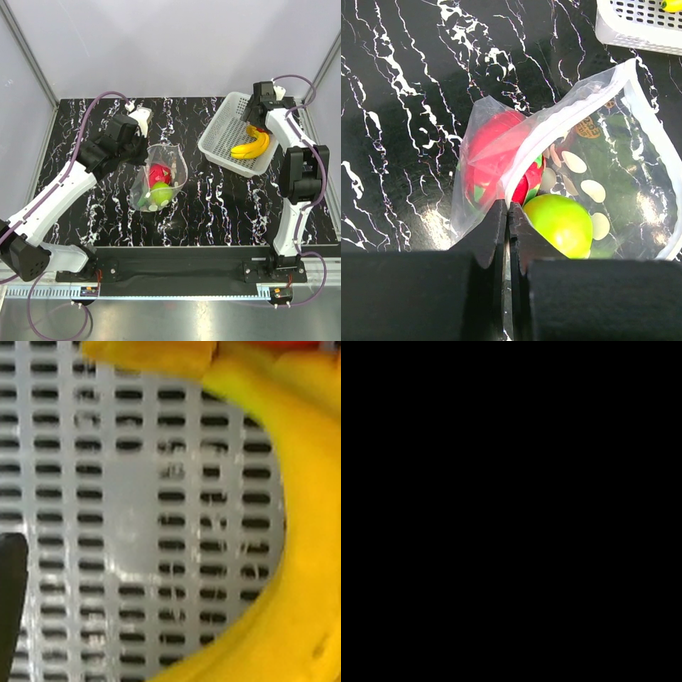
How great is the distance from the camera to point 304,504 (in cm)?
17.8

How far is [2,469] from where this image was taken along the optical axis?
0.26 meters

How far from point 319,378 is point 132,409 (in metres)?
0.08

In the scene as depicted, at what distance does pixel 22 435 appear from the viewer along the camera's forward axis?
0.25 meters

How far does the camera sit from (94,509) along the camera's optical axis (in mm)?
253

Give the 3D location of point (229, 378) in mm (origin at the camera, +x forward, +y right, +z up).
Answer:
(187, 17, 38)

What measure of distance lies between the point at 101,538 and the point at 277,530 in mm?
67

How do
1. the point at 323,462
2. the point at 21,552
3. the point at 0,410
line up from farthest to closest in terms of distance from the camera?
the point at 0,410 → the point at 323,462 → the point at 21,552

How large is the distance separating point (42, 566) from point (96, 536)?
0.082 feet

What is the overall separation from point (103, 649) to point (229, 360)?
0.434 ft

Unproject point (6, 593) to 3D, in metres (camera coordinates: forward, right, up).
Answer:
(0.136, -0.033, -0.017)

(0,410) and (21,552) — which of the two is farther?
(0,410)

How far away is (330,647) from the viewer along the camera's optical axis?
0.18 m

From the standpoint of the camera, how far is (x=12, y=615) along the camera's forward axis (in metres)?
0.14

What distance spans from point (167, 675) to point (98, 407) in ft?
0.32

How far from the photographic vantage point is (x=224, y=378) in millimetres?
187

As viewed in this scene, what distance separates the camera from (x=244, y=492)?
0.24 m

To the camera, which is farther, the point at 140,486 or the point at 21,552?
the point at 140,486

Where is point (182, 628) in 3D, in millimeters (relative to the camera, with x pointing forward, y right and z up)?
(260, 5, -45)

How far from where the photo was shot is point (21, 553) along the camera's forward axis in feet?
0.49

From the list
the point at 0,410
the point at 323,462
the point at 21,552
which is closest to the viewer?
the point at 21,552

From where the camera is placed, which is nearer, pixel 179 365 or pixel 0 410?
pixel 179 365

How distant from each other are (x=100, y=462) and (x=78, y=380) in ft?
0.10
